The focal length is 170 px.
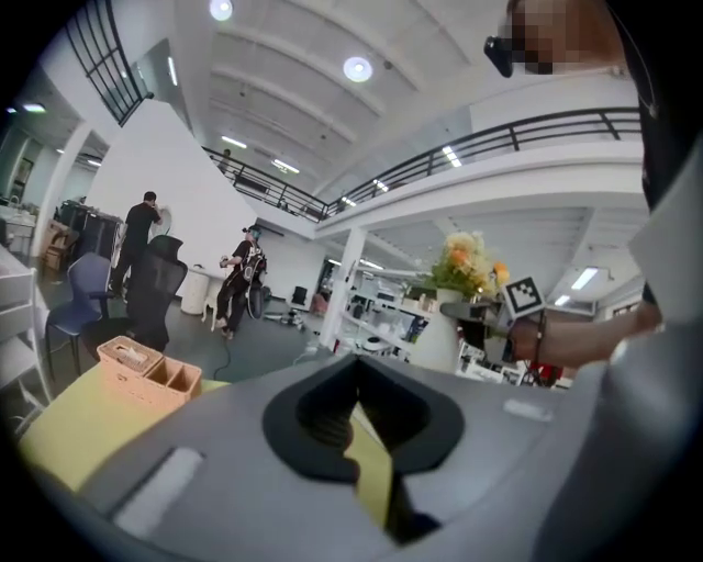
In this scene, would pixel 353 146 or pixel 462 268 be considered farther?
pixel 353 146

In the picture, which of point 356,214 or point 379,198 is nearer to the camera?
point 379,198

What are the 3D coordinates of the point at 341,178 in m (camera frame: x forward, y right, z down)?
(5.527, -0.455, -3.557)

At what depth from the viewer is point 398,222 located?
2474 millimetres

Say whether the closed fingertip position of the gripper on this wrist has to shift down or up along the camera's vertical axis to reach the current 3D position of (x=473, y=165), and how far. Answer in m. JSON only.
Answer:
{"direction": "up", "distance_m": 1.279}

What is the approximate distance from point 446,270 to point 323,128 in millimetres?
6622

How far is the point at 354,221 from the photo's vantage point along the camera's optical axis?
328.3 cm

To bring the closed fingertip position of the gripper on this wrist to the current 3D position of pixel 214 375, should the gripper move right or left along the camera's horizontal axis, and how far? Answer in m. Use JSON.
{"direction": "left", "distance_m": 1.345}

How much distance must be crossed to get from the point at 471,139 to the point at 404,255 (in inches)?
129.05

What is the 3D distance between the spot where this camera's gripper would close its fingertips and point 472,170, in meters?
2.185

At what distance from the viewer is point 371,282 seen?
2547mm

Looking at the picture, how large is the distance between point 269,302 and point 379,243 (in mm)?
3868

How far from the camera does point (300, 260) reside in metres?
5.773

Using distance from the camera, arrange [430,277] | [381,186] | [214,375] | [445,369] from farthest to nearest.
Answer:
1. [381,186]
2. [214,375]
3. [430,277]
4. [445,369]

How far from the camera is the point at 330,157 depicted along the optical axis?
584.3 cm

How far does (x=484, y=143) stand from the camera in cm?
158.4

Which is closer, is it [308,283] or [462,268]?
[462,268]

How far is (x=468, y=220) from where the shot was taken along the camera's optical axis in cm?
227.6

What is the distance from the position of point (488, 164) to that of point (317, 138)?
19.594ft

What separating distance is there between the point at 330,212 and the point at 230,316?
4.503 meters

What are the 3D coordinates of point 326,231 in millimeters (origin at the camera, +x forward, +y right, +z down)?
(4367, -724, -1214)

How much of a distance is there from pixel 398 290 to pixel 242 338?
2.414 meters

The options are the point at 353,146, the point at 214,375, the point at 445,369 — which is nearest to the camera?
the point at 445,369

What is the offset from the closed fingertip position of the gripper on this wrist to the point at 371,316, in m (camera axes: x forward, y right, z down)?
(2.338, 0.268, 0.565)

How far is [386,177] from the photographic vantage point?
342.7 centimetres

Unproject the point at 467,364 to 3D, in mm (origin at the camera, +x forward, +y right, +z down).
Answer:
(1986, 1673, 1317)

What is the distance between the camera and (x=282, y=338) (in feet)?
8.859
